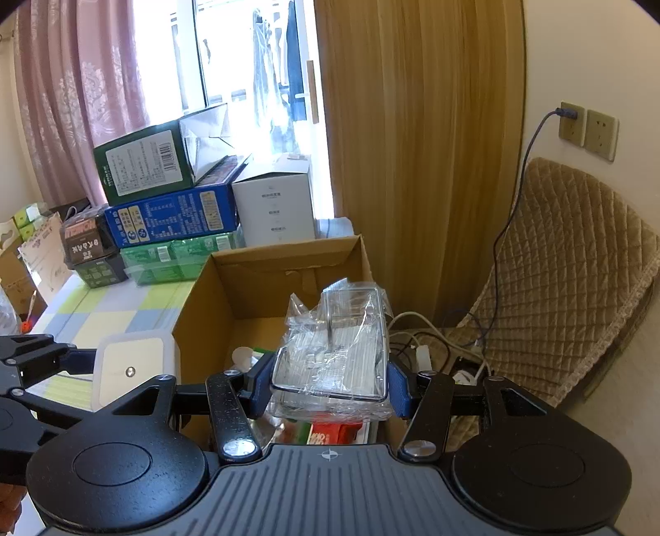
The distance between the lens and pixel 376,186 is 68.3 cm.
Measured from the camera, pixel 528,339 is 58.5 cm away.
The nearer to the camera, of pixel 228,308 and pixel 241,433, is pixel 241,433.
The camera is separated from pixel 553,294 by 50.5 cm.
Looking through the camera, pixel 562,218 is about 47.3 cm away.
